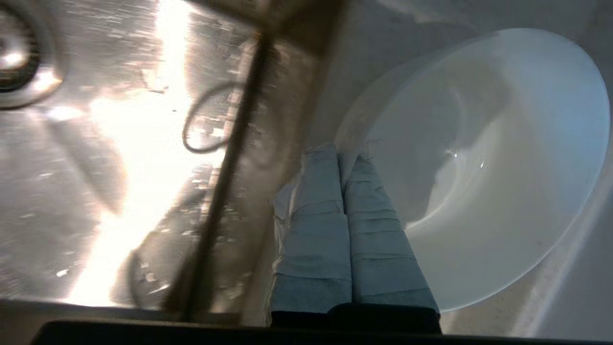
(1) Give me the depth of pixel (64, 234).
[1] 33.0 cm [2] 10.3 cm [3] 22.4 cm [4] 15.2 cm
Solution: [1] 33.0 cm
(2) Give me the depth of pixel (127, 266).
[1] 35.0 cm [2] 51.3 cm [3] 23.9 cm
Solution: [1] 35.0 cm
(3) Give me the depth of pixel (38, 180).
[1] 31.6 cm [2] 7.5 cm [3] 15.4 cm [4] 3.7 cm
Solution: [1] 31.6 cm
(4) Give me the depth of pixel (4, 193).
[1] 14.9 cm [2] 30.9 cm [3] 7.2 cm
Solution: [2] 30.9 cm
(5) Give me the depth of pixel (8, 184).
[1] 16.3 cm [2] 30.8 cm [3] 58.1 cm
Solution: [2] 30.8 cm
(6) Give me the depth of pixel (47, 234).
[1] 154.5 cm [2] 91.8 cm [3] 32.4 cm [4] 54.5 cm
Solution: [3] 32.4 cm
